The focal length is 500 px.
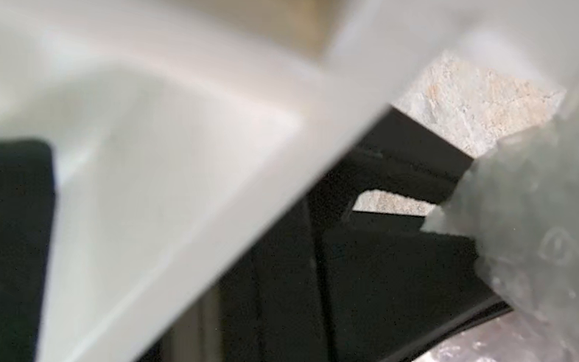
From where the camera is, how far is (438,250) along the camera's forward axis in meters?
0.087

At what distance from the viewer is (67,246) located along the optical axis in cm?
7.0

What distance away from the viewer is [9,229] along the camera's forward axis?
0.242 ft

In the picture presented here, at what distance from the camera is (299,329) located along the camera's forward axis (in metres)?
0.068

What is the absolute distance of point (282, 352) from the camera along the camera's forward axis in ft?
0.218

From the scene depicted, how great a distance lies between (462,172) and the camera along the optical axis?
0.106 meters

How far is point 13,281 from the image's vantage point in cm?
7.3
